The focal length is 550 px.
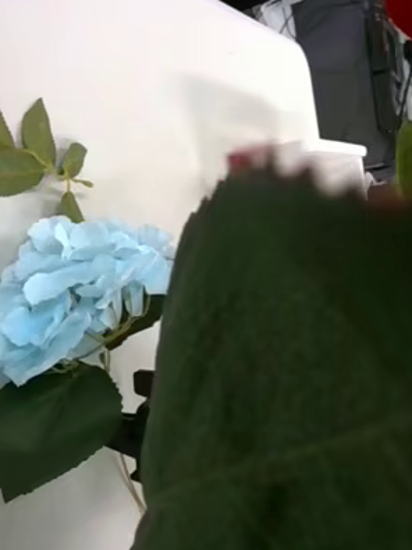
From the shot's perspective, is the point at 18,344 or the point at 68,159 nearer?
the point at 18,344

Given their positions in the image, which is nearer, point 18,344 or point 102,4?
point 18,344

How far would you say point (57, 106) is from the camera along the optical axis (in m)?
0.45

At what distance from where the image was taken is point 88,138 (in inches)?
18.94

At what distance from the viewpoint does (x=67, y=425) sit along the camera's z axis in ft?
1.11

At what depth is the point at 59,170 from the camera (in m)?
0.44

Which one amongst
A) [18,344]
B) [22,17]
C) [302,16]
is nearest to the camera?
[18,344]

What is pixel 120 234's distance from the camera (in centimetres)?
38.6

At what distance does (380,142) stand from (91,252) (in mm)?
4278

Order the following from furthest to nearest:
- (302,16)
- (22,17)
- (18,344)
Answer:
1. (302,16)
2. (22,17)
3. (18,344)

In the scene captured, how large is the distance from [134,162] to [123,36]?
12.4 centimetres

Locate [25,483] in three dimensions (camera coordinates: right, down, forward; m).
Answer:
(-0.113, 0.131, 0.344)

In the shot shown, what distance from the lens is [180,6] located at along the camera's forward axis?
0.64 m

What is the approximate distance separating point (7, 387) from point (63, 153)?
0.654 ft

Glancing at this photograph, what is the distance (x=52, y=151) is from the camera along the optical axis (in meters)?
0.44

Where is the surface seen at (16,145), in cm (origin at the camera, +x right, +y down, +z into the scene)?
(-14.0, -9.5, 41.3)

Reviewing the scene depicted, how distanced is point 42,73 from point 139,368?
265mm

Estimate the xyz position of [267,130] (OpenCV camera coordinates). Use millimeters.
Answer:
(93, -217, 821)

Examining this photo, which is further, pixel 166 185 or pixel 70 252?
pixel 166 185

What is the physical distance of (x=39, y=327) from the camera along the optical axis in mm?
327

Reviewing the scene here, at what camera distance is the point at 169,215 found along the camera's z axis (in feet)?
1.89

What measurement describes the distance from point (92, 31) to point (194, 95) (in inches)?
6.58

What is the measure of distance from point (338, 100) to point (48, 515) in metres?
3.58
